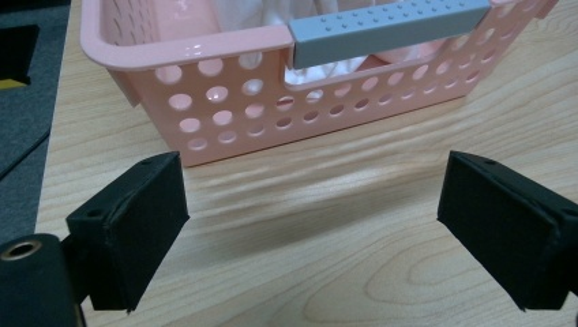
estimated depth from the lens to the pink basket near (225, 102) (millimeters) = 128
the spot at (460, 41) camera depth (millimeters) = 144
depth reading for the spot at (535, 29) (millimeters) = 242
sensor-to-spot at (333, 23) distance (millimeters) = 101
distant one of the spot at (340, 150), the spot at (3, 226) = spot at (3, 226)
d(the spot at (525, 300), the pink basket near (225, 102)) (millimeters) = 117
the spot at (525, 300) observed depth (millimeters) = 67
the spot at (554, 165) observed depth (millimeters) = 172
